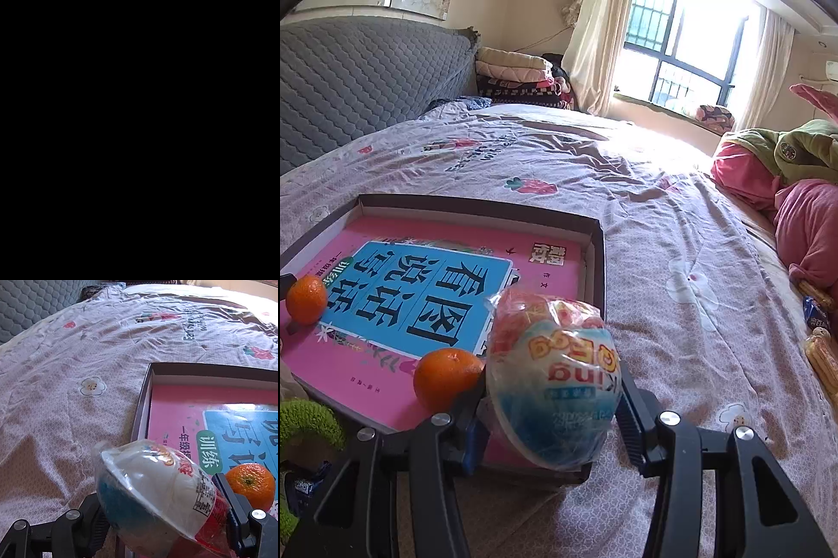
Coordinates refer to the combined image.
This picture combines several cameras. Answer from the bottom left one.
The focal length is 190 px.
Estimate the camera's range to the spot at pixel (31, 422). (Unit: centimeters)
Looks like 19.3 cm.
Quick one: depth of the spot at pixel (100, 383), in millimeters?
I'd say 241 mm.
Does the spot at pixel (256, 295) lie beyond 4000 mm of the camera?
Nope.
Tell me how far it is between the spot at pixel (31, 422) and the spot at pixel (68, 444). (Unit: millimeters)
approx 59 mm
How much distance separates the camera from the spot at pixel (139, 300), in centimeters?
Looks like 61.3 cm.
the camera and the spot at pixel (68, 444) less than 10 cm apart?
Nope.
